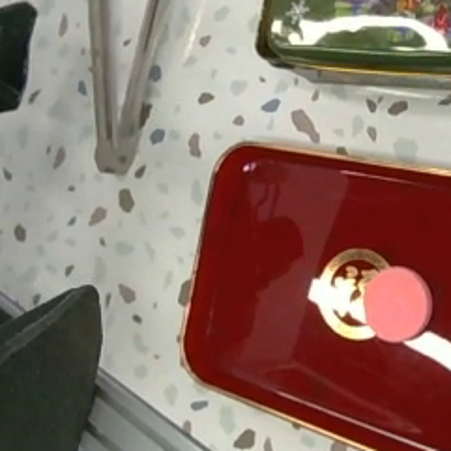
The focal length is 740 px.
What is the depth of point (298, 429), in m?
0.474
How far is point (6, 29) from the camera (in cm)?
49.1
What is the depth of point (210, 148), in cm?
53.9
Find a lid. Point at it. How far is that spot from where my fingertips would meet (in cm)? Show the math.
Where the fingertips would meet: pixel (311, 306), depth ≈ 14.9 cm
Lid: pixel (300, 225), depth ≈ 48.6 cm
Ahead = object depth - fingertip depth = 48.6 - 14.9 = 33.7 cm
Right of the fingertips ≈ -1.0 cm
Down from the fingertips ≈ -1.3 cm
Distance = √(ahead² + right² + down²) = √(33.7² + (-1.0)² + (-1.3)²) = 33.7 cm
